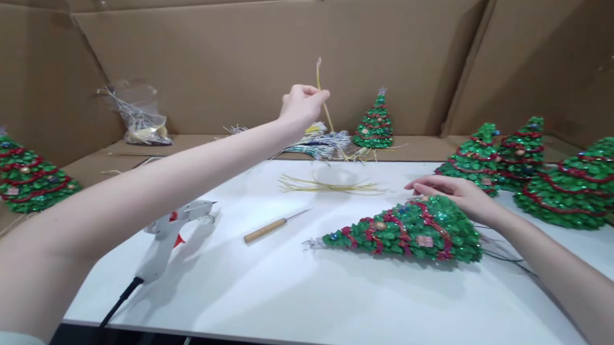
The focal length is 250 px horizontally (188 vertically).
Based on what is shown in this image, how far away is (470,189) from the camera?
0.368 meters

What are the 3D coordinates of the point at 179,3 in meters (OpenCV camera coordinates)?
(-0.291, -0.513, 0.473)

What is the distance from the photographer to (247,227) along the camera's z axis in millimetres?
394

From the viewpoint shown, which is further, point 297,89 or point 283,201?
point 283,201

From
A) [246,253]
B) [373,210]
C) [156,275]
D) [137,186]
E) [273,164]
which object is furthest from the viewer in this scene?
[273,164]

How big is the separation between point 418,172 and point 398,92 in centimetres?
27.7

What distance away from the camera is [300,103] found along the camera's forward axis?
28.9 cm

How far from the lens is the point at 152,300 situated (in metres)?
0.298

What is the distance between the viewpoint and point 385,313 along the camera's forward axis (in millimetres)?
297

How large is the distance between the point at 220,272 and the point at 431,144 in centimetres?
60.0

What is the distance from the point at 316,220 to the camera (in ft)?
1.352

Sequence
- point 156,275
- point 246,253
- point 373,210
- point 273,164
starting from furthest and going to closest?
point 273,164 > point 373,210 > point 246,253 > point 156,275

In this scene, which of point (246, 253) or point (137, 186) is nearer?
point (137, 186)

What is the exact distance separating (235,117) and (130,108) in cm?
31.9

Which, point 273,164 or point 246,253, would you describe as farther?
point 273,164

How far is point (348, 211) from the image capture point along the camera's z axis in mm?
433

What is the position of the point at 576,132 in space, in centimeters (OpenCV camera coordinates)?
(68.6, -14.1, 67.7)

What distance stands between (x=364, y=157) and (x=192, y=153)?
0.437 metres

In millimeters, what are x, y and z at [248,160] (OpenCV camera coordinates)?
(-61, -17, 252)

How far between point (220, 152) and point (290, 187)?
0.278m

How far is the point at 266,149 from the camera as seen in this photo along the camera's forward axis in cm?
26.2

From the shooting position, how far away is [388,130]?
2.030 ft

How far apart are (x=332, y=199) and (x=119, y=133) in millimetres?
689
